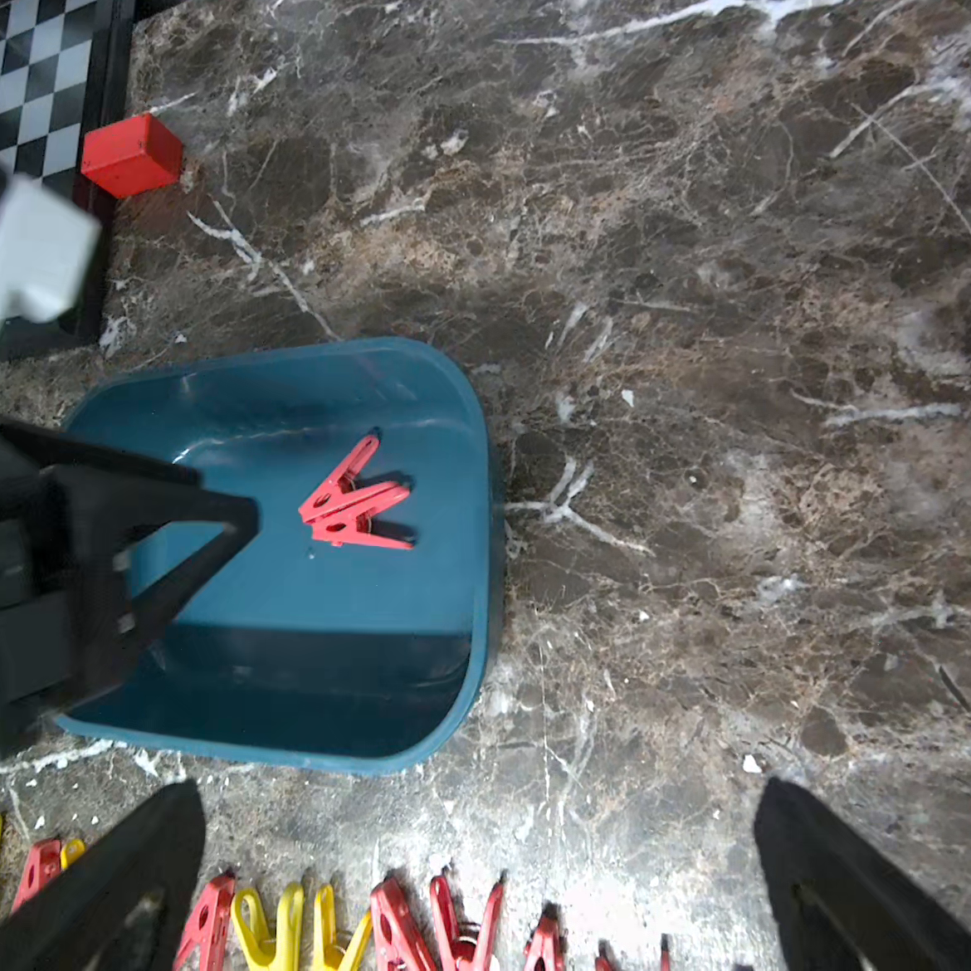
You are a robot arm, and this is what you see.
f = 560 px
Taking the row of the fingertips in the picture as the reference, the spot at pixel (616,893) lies below it.
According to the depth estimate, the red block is 37.0 cm from the camera.
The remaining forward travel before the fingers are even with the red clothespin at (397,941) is 7.8 cm.
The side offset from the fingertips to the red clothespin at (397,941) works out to 3.6 cm left.
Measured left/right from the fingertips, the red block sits 23.0 cm left.
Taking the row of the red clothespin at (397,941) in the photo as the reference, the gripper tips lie above it.
